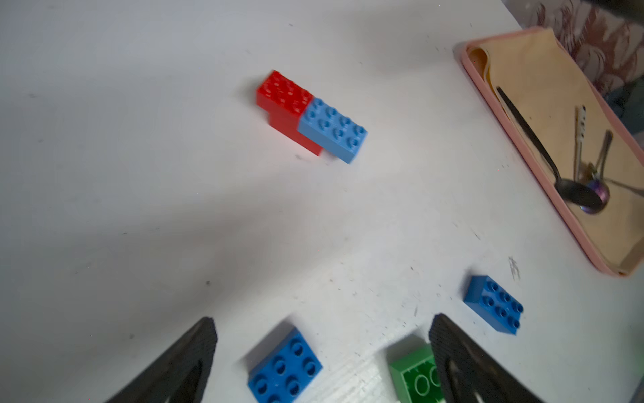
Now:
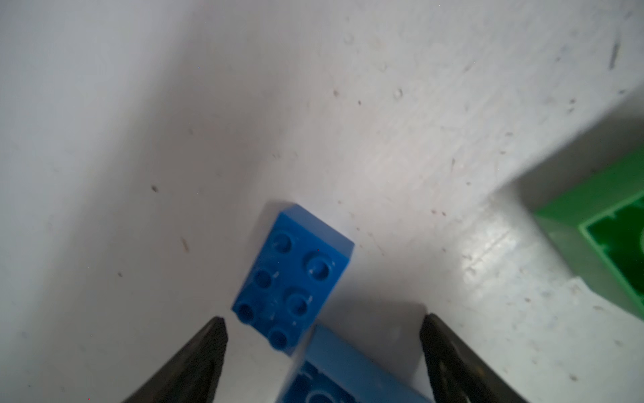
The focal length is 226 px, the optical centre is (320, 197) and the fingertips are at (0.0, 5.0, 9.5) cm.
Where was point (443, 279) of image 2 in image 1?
[351, 391]
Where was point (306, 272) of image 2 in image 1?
[304, 368]
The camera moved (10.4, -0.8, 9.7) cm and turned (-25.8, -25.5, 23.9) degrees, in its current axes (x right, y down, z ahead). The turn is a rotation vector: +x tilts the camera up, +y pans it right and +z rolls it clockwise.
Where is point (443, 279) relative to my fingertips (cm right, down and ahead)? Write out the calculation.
In image 1: (351, 391)
Lens distortion: small, but non-square pixels can throw off triangulation
Estimated depth ≈ 9.3 cm
Right of the camera ≈ 5.1 cm
Down from the camera ≈ 3.2 cm
From the fingertips = (right, down, depth) − fingertips = (5.1, 3.2, 9.3) − (0.0, 5.0, 9.5) = (5.1, -1.8, -0.2) cm
Between the fingers? no
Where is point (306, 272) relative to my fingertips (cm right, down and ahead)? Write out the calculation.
In image 1: (304, 368)
Lens distortion: small
Without the rotation = (304, 368) rotated by (25.8, 25.5, -23.9) degrees = (448, 227)
Disparity in x = 448 − 306 = 142 px
Pixels from centre = 448 − 320 = 128 px
Depth = (focal length × move right − pixels from centre × move ahead) / disparity = (226 × 10.4 − 128 × 9.7) / 142 = (2350.4 − 1241.6) / 142 = 1108.8 / 142 = 7.8 cm
Right of the camera ≈ -0.5 cm
Down from the camera ≈ 2.4 cm
From the fingertips = (right, down, depth) − fingertips = (-0.5, 2.4, 7.8) − (0.0, 5.0, 9.5) = (-0.5, -2.6, -1.7) cm
Between the fingers? no
